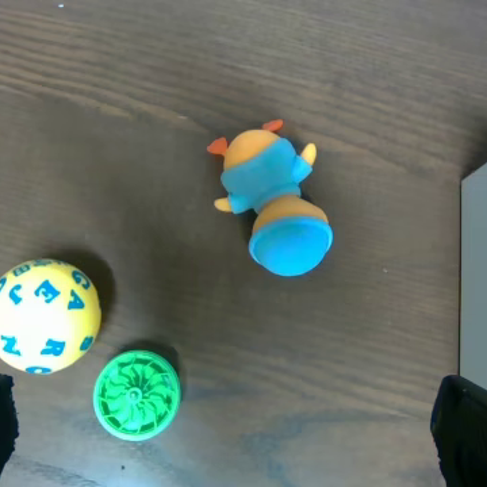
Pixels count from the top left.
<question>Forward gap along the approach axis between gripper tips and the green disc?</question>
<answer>0.122 m</answer>
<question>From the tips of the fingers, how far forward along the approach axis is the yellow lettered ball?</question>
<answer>0.125 m</answer>
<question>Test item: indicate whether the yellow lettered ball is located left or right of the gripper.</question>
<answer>left</answer>
